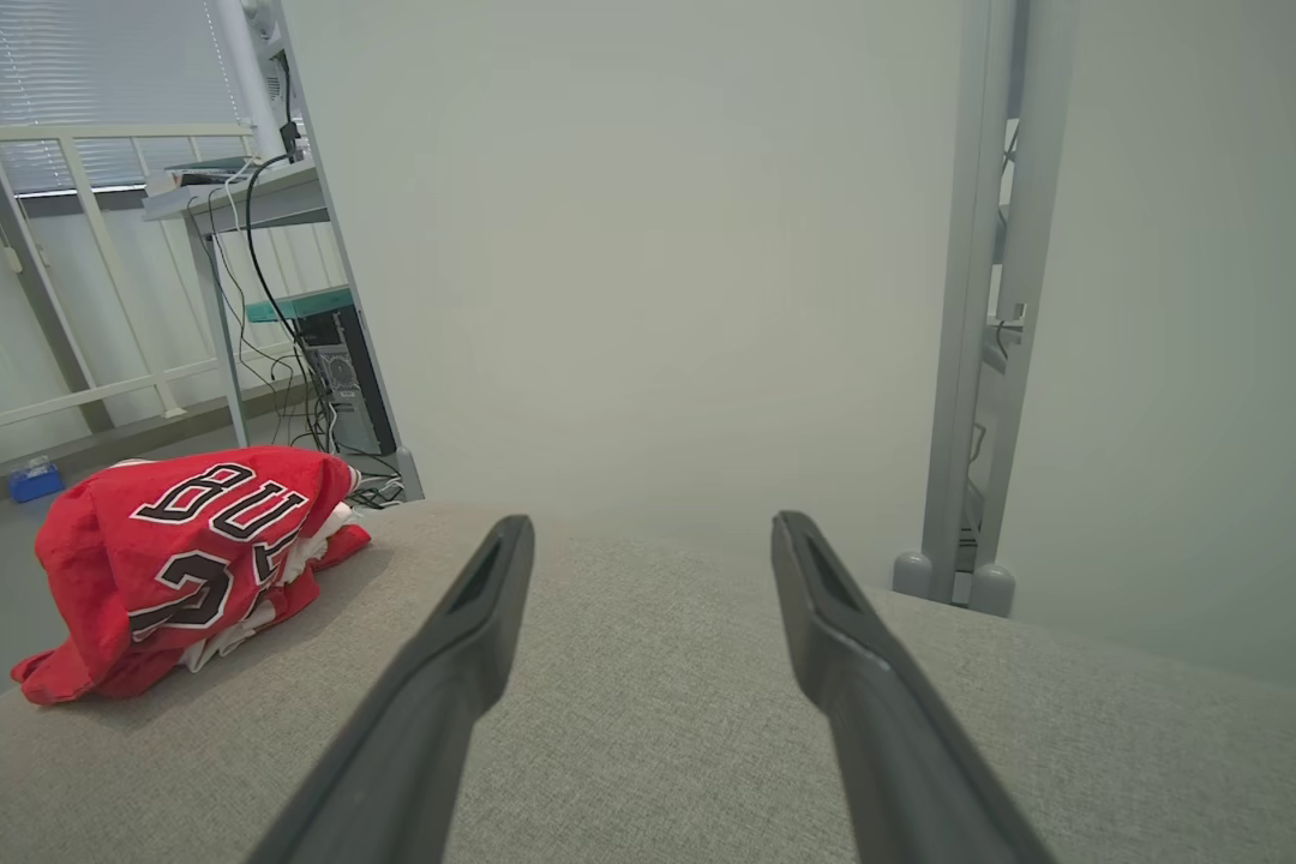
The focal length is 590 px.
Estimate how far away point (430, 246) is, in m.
0.886
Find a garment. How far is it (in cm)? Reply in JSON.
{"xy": [173, 538], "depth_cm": 33.1}
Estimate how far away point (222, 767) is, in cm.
29.4
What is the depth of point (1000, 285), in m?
0.503
